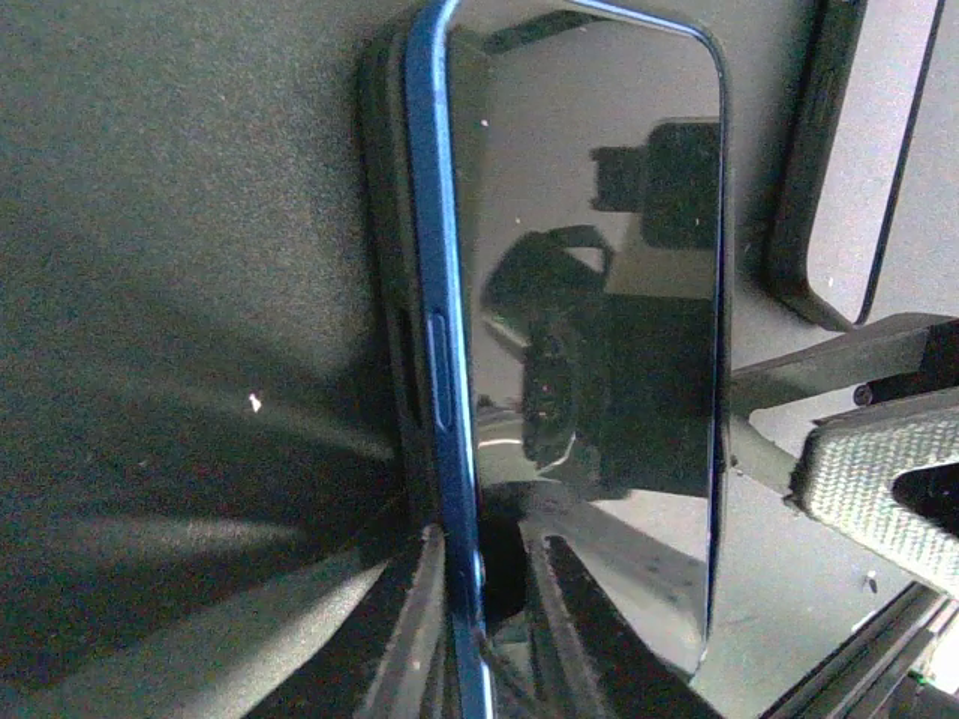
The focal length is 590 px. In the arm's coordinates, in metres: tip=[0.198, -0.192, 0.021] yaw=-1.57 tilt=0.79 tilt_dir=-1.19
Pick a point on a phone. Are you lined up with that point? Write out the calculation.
Phone: pixel (544, 135)
Where the gripper would land, going straight down: (484, 567)
Error right in the image ~ 0.005 m
Error up in the image ~ 0.066 m
Image right, in the arm's axes = (cos(yaw), sin(yaw)) = (cos(-1.57), sin(-1.57)) = (0.001, -1.000)
Image up, in the arm's axes = (-sin(yaw), cos(yaw)) = (1.000, 0.001)
Move = error right * image right + error up * image up = 0.005 * (0.001, -1.000) + 0.066 * (1.000, 0.001) = (0.066, -0.005) m
Goal = tip + move = (0.198, -0.192) + (0.066, -0.005) = (0.264, -0.197) m
Length of the move = sqrt(0.066**2 + (-0.005)**2) = 0.066 m
Lined up (within 0.02 m)? 0.066 >= 0.02, so no
